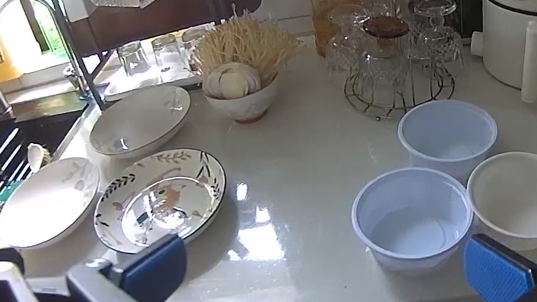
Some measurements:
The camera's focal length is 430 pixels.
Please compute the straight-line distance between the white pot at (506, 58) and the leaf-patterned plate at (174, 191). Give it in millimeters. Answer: 506
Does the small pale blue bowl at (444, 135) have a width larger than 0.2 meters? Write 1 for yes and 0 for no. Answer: 0
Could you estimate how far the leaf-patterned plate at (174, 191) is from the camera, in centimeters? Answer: 54.3
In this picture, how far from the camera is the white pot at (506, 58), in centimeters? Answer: 60.0
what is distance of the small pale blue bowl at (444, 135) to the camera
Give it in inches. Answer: 21.3
